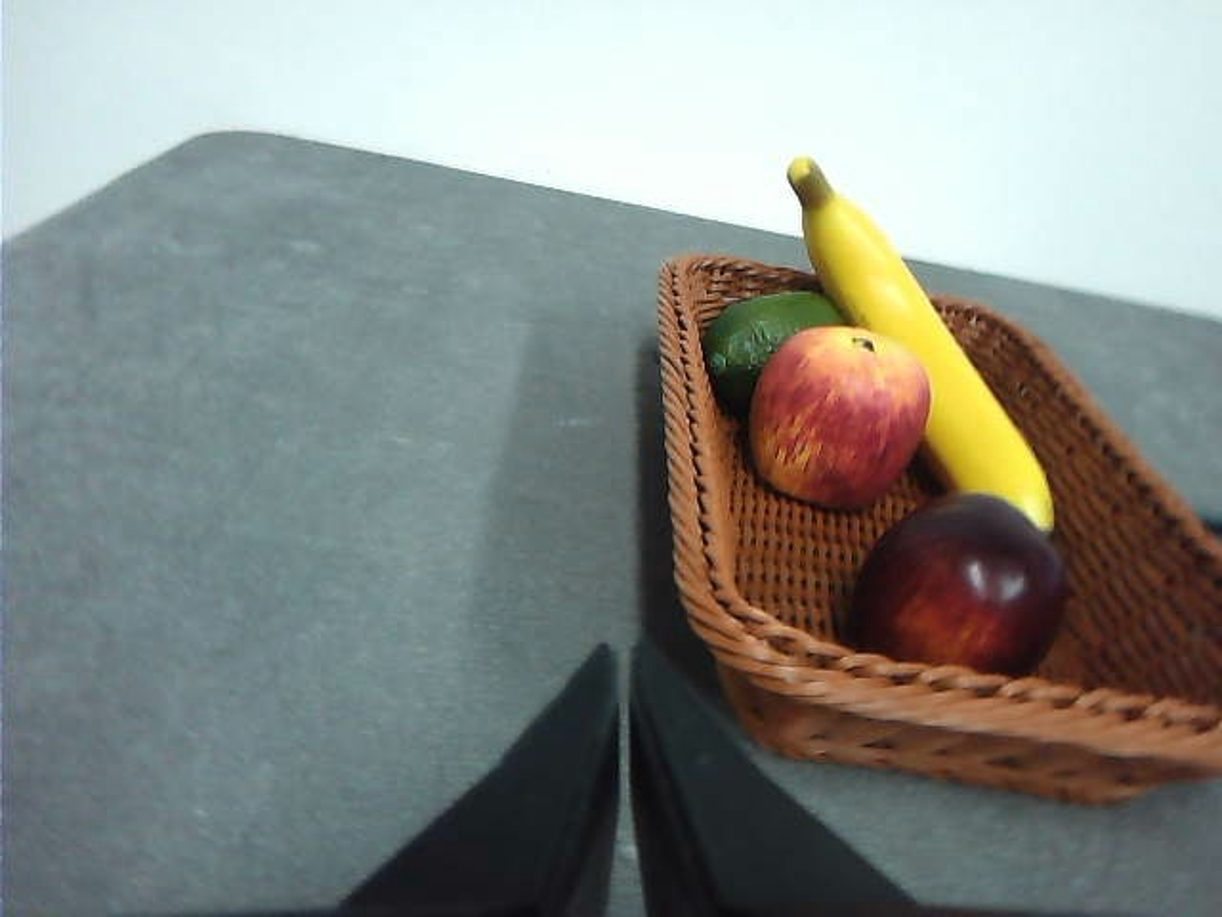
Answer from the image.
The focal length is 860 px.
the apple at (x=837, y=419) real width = 6.5 centimeters.
